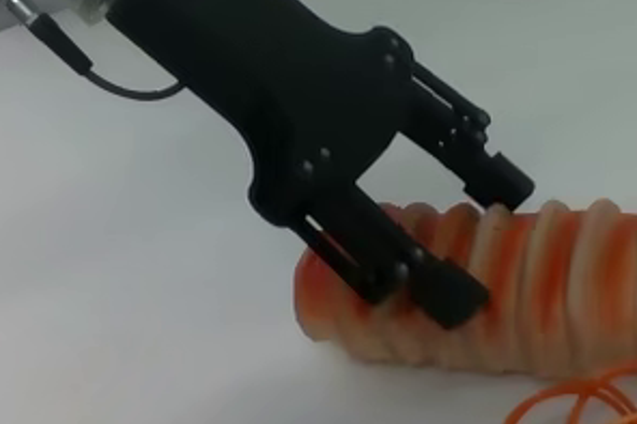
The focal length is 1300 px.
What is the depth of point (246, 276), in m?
0.53
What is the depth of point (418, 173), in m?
0.56
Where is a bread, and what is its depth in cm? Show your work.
Pixel: (590, 263)
Edge pixels: (509, 212), (514, 374)
Span in the image = √((514 − 509)² + (374 − 212)²) = 162 px
Real span ≈ 5.4 cm
Depth = focal length × real span / span in the image = 1300 × 5.4 / 162 = 43.3 cm
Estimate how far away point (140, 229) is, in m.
0.58
